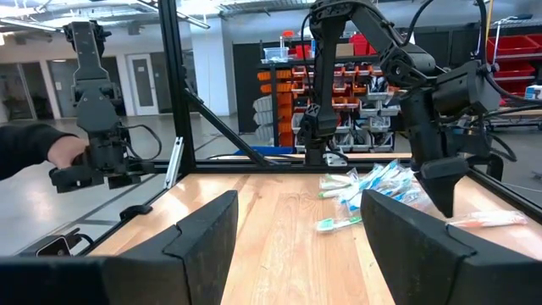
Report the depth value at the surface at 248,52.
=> 424.5 cm.
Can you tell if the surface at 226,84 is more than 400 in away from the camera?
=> No.
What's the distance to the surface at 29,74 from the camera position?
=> 463.8 cm.
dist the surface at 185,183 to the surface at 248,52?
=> 389.8 cm.
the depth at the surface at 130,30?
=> 491.2 cm.
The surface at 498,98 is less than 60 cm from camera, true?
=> Yes.
